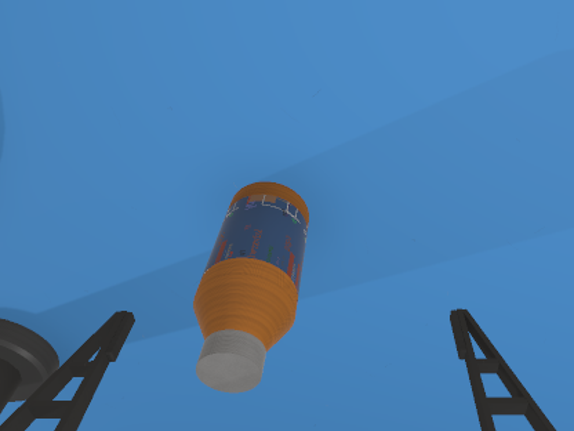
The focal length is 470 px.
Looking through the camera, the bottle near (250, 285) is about 23.6 cm away.
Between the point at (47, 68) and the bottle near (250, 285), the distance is 16.7 cm.
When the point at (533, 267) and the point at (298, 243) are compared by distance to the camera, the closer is the point at (298, 243).
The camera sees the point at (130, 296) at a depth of 38.5 cm.
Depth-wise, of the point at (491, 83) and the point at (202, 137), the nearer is the point at (491, 83).
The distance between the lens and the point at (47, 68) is 28.2 cm.
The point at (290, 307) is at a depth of 24.5 cm.
